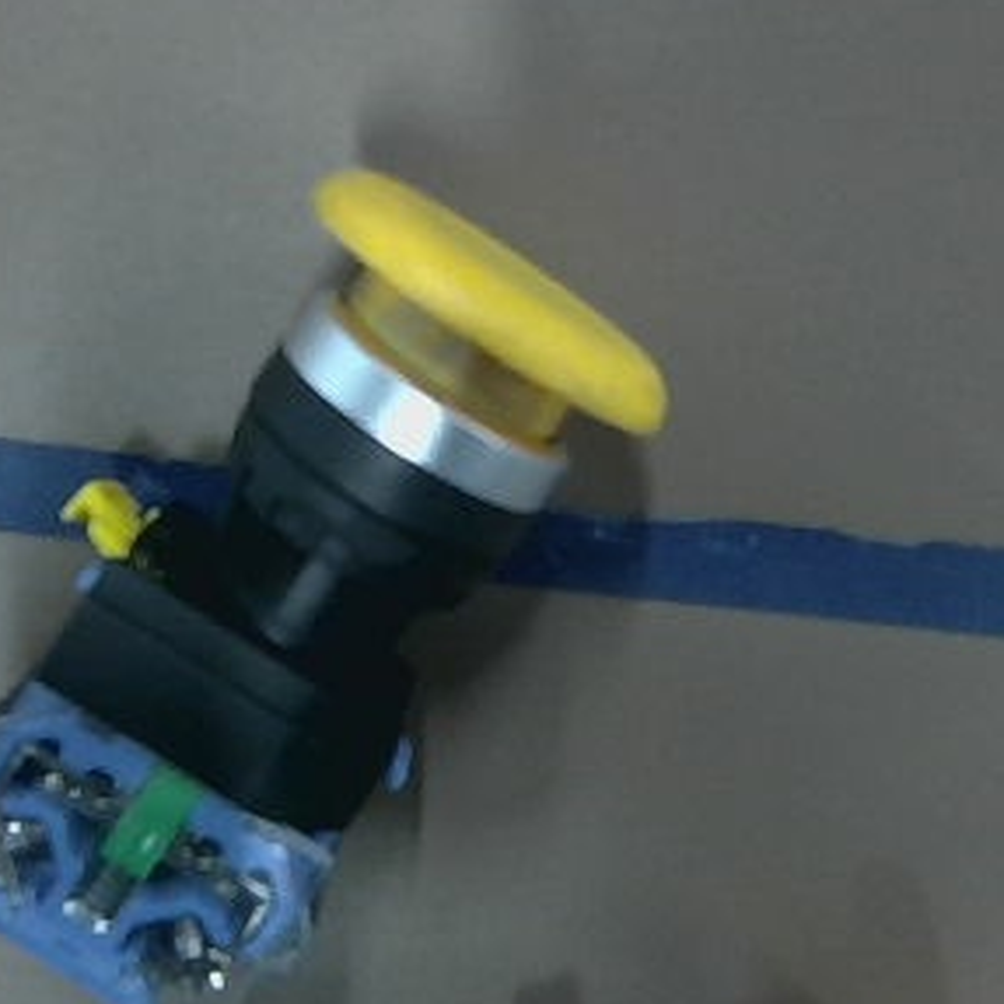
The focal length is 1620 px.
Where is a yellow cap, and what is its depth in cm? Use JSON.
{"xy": [428, 257], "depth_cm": 13.9}
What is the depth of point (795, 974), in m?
0.19
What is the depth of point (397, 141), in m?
0.17
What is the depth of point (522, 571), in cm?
17.9
